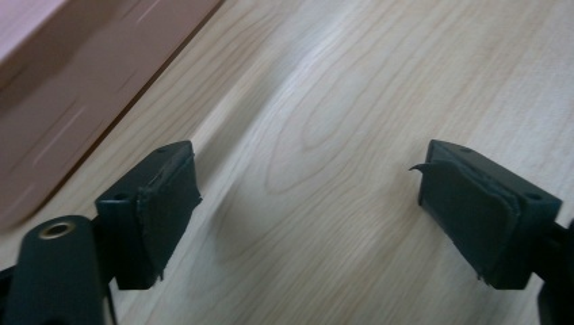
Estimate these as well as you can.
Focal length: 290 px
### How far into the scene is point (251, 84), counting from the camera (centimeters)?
roughly 12.7 centimeters

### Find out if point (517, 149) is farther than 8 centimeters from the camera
yep

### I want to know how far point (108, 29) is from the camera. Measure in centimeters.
roughly 10.2 centimeters

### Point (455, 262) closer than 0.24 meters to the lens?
yep

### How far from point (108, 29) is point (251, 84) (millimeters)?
roughly 55 millimeters

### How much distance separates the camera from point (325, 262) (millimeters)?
roughly 100 millimeters

